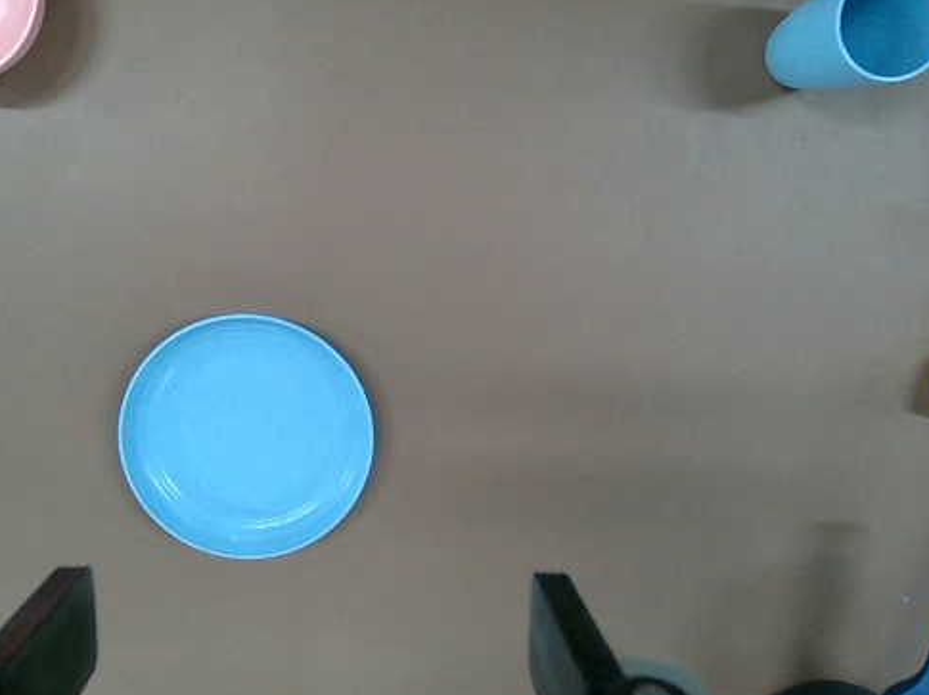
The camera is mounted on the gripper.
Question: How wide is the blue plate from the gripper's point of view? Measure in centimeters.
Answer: 19.9

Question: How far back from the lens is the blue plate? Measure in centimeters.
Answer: 59.7

